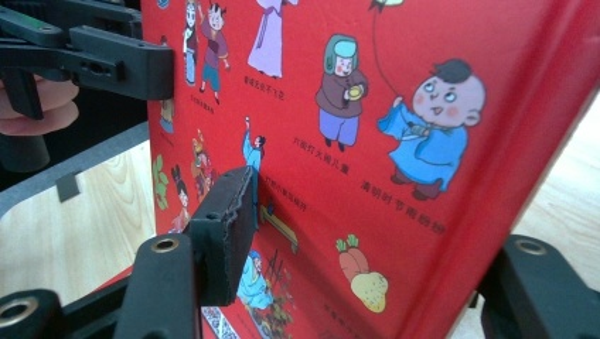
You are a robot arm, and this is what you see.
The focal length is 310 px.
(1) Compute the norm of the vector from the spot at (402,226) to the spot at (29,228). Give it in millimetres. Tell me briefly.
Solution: About 394mm.
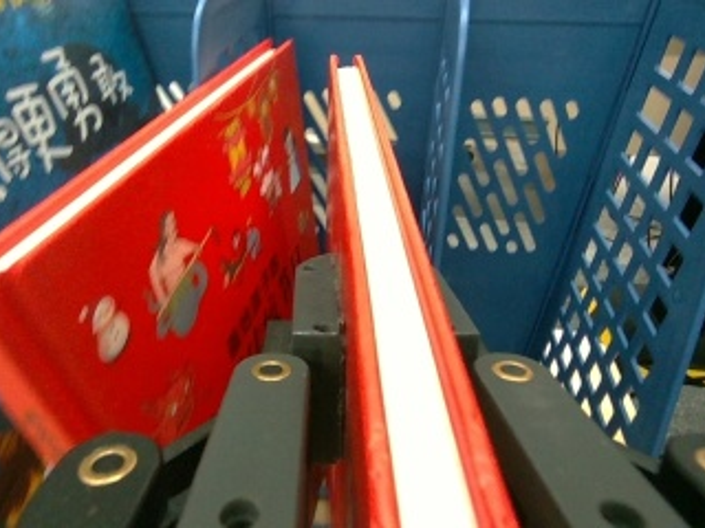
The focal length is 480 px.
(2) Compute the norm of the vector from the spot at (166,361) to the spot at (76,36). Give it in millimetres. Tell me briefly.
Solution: About 151mm.
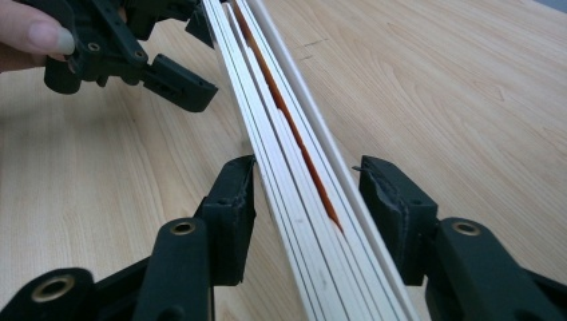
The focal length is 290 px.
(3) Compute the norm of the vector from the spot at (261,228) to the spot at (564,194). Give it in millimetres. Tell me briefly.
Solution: About 210mm.
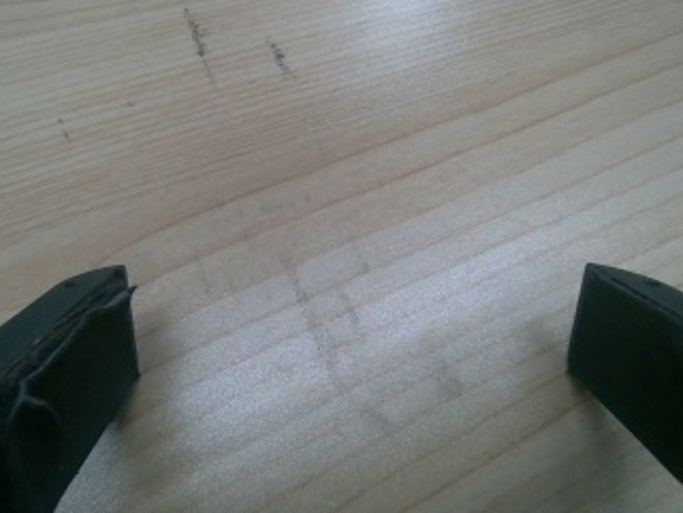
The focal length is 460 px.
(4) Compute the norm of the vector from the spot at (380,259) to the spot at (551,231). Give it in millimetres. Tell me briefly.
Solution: About 43mm.
